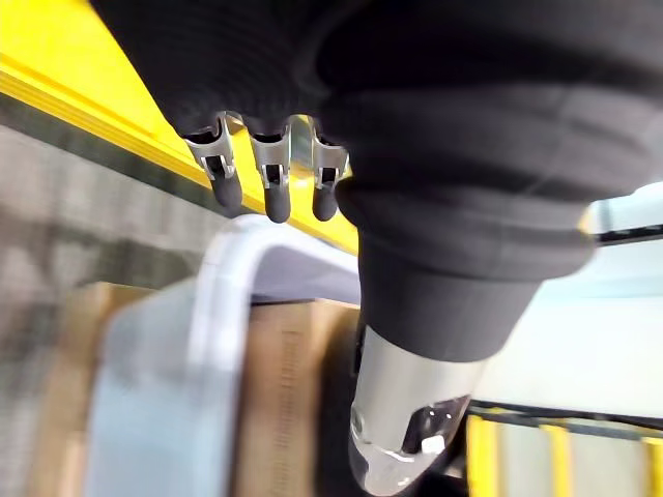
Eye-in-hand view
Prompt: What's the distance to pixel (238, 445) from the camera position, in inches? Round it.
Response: Around 8 in.

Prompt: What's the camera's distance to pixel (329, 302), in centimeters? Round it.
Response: Around 20 cm.

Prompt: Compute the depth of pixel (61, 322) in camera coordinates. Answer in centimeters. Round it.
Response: Around 52 cm.

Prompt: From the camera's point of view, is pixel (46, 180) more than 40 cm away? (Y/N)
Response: Y.

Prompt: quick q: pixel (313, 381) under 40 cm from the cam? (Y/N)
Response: Y.

